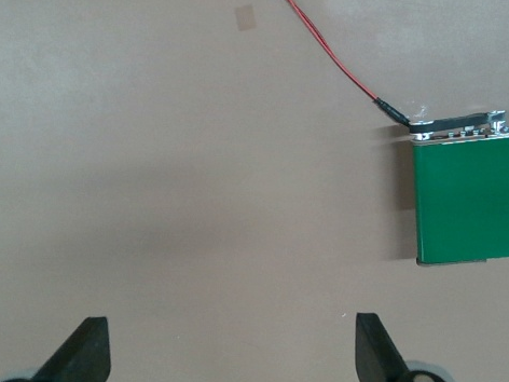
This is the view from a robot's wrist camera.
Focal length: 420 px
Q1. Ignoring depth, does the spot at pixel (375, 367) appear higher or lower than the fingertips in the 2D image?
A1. lower

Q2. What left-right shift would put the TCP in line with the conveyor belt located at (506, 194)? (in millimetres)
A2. right 301 millimetres

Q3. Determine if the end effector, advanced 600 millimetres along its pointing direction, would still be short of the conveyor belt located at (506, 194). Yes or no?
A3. no

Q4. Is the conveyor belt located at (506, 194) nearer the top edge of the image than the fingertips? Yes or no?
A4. yes

